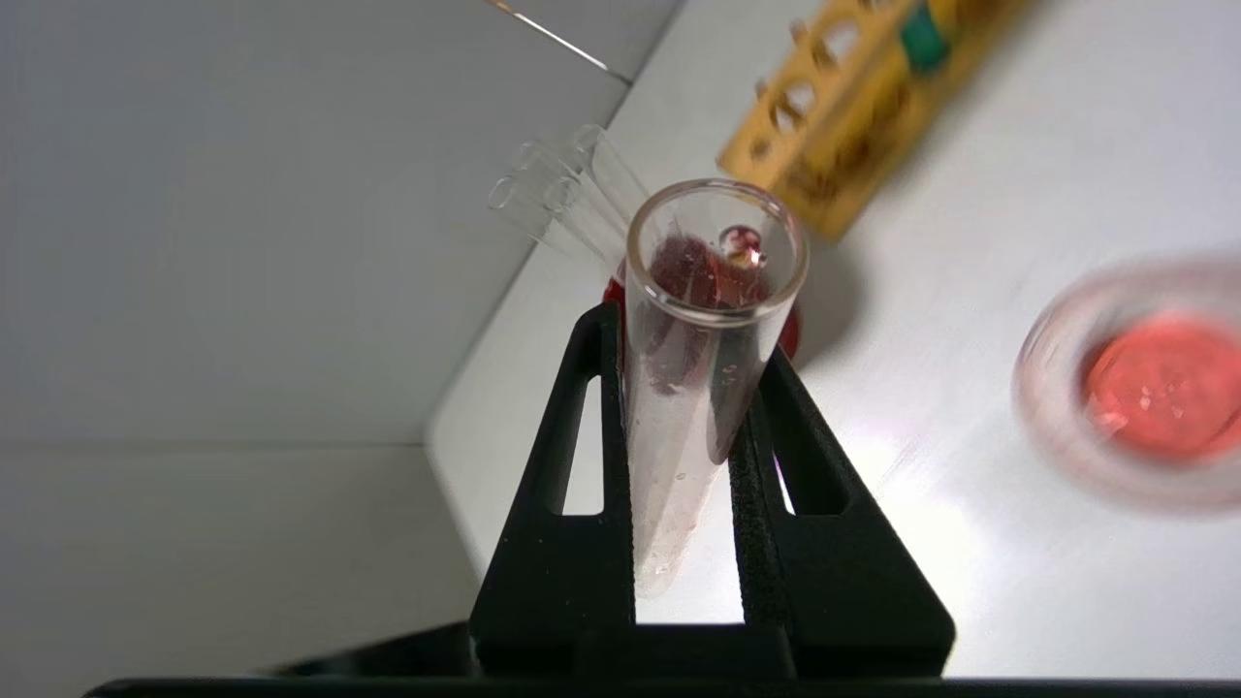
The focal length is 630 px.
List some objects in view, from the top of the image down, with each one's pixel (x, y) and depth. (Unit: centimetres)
1. green stopper: [924, 45]; 29.6 cm
2. yellow wooden test tube rack: [860, 84]; 33.5 cm
3. red round object: [1165, 387]; 24.8 cm
4. clear glass dish: [1055, 402]; 26.8 cm

